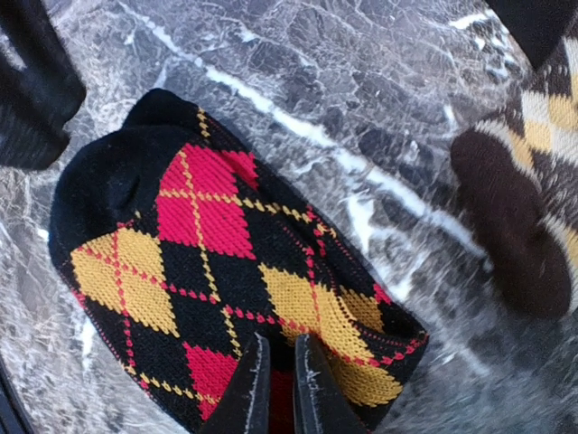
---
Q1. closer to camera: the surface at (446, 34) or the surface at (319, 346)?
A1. surface at (319, 346)

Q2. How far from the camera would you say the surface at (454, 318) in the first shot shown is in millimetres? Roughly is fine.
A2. 91

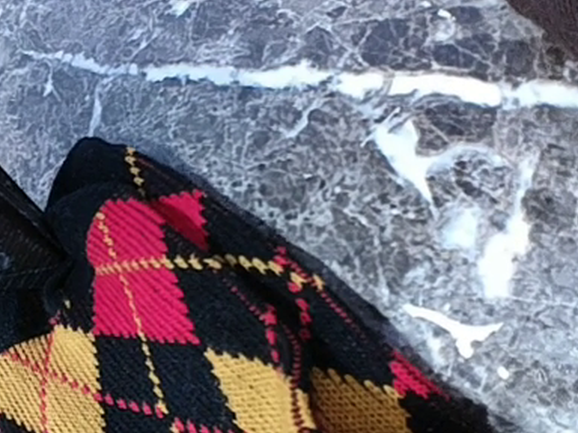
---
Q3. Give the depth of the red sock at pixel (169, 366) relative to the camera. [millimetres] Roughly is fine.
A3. 103

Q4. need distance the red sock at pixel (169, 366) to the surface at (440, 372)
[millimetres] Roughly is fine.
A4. 55

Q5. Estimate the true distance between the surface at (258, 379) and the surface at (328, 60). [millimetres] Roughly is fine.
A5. 73

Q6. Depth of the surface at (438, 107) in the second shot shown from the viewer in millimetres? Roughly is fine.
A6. 100

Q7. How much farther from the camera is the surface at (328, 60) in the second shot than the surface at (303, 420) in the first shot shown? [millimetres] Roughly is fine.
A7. 58

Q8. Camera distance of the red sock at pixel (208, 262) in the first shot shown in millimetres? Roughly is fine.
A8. 98

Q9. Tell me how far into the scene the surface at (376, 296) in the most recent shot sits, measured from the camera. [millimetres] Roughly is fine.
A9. 95

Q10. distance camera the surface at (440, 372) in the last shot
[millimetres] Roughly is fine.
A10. 85

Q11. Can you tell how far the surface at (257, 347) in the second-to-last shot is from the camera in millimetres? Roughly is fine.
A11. 80

